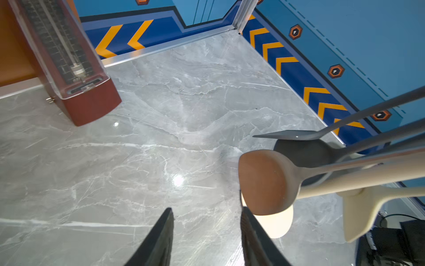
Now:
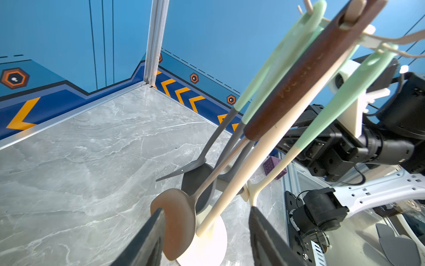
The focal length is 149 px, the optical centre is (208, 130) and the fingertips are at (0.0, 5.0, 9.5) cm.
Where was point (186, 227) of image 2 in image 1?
[288, 192]
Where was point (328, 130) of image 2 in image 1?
out of view
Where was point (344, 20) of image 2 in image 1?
out of view
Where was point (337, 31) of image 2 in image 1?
out of view
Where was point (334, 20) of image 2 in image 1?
out of view
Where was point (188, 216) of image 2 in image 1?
[291, 184]
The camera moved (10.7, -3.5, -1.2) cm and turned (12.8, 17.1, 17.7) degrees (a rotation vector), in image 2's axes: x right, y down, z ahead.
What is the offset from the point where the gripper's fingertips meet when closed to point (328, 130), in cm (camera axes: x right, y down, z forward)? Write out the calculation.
Same point in image 1: out of view, so can't triangulate
Depth ≈ 19.9 cm
Right of the camera ≈ 16.2 cm
Down from the camera ≈ 0.0 cm
From the fingertips = (right, down, depth) − fingertips = (16.2, 0.0, 19.9) − (0.0, 5.0, 9.5) = (16.2, -5.0, 10.4) cm
Between the fingers? no
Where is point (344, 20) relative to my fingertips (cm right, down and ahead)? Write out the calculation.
Same point in image 1: out of view, so can't triangulate
Depth ≈ 9.4 cm
Right of the camera ≈ 8.6 cm
Down from the camera ≈ -6.5 cm
From the fingertips = (right, down, depth) − fingertips = (8.6, -6.5, 9.4) − (0.0, 5.0, 9.5) = (8.6, -11.5, -0.1) cm
Between the fingers? no
